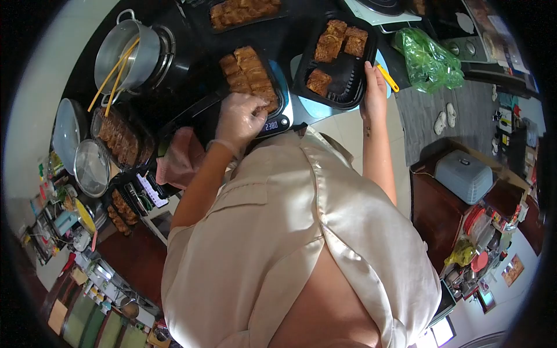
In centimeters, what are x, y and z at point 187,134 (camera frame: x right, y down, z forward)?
(-23.4, -11.5, 41.5)

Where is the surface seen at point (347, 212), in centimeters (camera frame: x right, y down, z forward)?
(8.0, 4.0, 19.3)

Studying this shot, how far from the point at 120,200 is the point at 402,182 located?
2202 millimetres

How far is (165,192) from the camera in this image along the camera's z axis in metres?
0.544

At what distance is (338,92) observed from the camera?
320 mm

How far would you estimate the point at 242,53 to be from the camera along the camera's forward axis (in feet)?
1.130

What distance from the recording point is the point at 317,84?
0.294m

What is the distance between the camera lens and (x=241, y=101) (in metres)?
0.326

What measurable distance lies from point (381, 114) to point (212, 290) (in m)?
0.384

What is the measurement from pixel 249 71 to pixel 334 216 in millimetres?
356

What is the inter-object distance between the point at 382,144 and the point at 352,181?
0.169 meters

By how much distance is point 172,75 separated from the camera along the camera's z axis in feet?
1.375

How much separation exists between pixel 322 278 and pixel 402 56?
2.080 ft

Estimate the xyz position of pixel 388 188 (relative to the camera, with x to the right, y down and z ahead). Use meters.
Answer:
(0.237, 0.023, 0.329)

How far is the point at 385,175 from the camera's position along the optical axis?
325 mm

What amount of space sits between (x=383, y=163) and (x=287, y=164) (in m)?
0.221

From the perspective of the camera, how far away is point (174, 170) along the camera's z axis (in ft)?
1.533

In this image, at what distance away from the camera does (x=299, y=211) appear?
19.4cm
